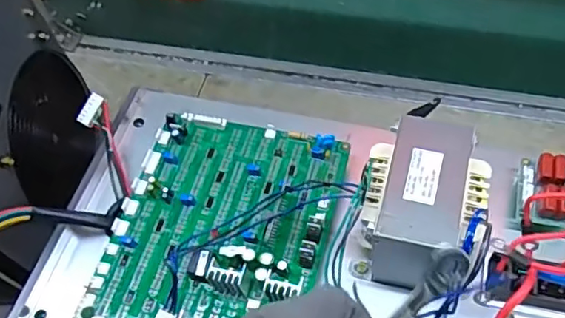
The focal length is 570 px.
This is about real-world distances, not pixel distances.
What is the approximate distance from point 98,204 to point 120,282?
89mm

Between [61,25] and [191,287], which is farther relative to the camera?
[61,25]

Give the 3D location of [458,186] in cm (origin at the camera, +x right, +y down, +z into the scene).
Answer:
(11.7, 1.8, 37.1)

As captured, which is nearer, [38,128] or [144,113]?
[144,113]

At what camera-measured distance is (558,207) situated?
401 millimetres

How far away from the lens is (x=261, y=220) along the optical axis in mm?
442

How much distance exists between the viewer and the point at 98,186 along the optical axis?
1.631 feet

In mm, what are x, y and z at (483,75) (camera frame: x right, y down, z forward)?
(291, -120, 805)

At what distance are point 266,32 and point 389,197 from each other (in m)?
0.578

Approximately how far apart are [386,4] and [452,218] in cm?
61.5

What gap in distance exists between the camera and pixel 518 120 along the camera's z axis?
75.0 centimetres

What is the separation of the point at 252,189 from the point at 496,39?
0.555m

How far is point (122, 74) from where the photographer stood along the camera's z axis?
0.897 meters

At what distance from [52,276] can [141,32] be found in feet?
1.850

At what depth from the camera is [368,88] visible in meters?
0.829

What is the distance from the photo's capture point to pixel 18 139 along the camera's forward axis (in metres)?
0.605

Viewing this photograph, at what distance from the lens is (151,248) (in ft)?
1.451

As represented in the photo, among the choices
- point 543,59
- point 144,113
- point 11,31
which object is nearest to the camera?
point 144,113

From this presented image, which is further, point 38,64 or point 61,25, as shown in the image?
point 61,25

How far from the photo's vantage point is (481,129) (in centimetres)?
74.1

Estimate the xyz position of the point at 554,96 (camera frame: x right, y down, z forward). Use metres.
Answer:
(0.386, -0.089, 0.781)

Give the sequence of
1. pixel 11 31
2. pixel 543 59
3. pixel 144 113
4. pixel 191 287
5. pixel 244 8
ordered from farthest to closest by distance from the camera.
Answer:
1. pixel 244 8
2. pixel 543 59
3. pixel 11 31
4. pixel 144 113
5. pixel 191 287

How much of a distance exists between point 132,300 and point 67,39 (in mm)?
630
